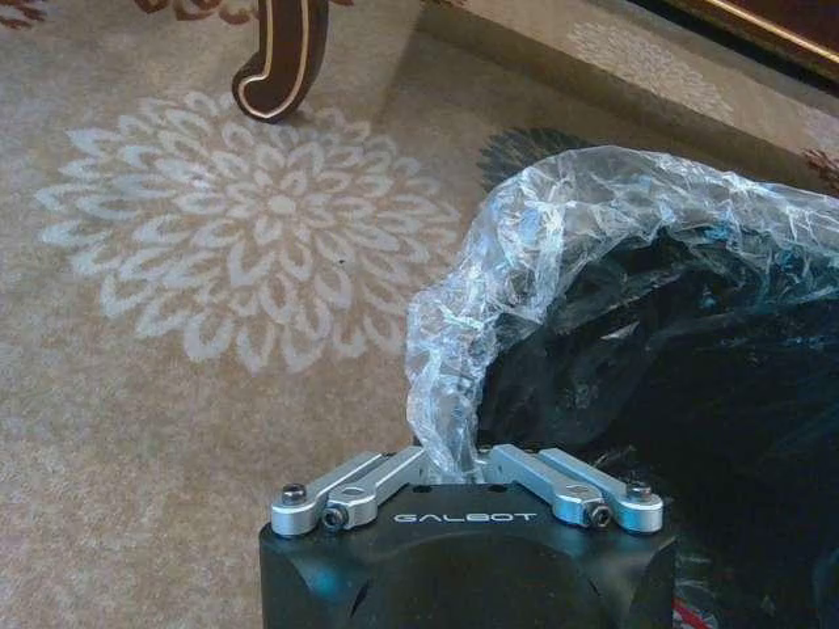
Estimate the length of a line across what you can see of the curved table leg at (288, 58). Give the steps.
Actual size ≈ 7.3 cm
Endpoints: (259, 49), (319, 69)
Apparent size = √((319 - 259)² + (69 - 49)²) = 63 px
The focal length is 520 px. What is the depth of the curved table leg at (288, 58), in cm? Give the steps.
Distance from the camera = focal length · actual size / apparent size = 520 · 7.3 / 63 = 60.3 cm
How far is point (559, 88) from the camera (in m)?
1.049
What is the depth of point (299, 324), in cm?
51.6
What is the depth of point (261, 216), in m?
0.584
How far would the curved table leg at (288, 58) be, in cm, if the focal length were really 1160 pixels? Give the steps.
Distance from the camera = focal length · actual size / apparent size = 1160 · 7.3 / 63 = 134.4 cm
